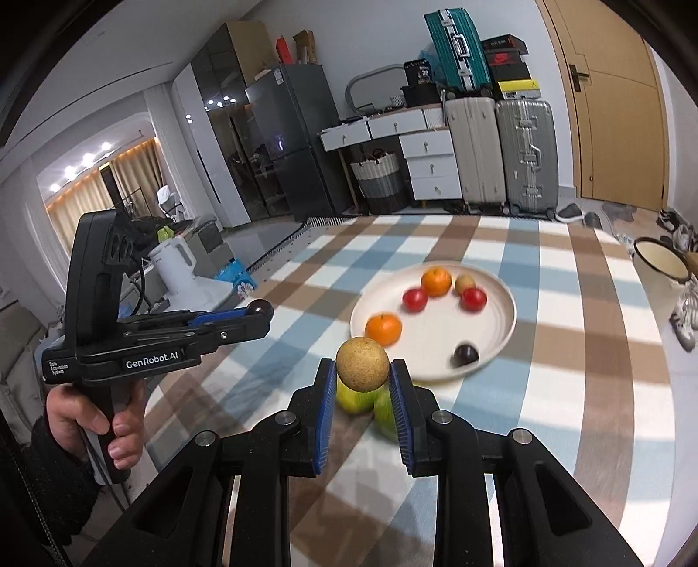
Q1. please estimate depth for point (152, 271)
A rough figure will do.
A1. 1.02 m

Q2. Between point (447, 250) and point (436, 305), which is nearer the lens?
A2. point (436, 305)

Q3. Not the pixel distance, the real one: how far is point (407, 155) from point (351, 216)? A rough figure will do.
A3. 0.71 m

Q4. What's the depth of point (302, 443) in this frame? A rough figure will do.
A4. 0.07 m

Q5. How far from the camera would you say point (407, 155) is? A rough figure will do.
A5. 1.59 m

